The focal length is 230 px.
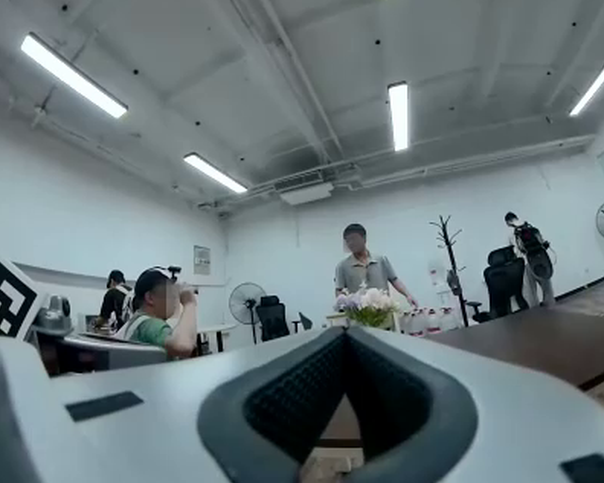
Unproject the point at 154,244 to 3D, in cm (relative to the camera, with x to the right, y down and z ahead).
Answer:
(-234.2, 9.2, 352.2)

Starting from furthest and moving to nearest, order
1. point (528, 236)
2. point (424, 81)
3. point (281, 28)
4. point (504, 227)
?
point (504, 227)
point (424, 81)
point (528, 236)
point (281, 28)

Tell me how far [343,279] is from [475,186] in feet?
10.40

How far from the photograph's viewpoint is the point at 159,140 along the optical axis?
2.89 meters

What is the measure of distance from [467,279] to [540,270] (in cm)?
122.4

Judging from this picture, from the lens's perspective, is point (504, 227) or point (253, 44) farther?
point (504, 227)

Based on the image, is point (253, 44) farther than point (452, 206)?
No

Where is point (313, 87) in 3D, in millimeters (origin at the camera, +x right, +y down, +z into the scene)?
(78, -1950, 2563)

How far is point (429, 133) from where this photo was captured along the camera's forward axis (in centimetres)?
336.4

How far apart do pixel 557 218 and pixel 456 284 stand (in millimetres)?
2728

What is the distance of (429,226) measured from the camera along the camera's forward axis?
341.1 centimetres

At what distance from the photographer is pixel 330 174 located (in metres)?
3.79

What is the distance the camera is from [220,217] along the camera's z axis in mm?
4988

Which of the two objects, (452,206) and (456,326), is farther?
(452,206)

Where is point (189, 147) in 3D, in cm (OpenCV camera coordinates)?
(-167.1, -131.3, 312.6)

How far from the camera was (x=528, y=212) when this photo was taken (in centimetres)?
268.6

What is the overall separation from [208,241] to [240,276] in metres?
0.93

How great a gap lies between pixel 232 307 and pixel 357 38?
14.948ft

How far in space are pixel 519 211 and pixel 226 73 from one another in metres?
4.75

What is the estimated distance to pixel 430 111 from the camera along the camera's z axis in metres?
2.96

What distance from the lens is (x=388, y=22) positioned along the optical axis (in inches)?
66.13

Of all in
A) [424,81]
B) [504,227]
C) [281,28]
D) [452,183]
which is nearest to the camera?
[281,28]

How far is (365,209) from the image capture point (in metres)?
3.93
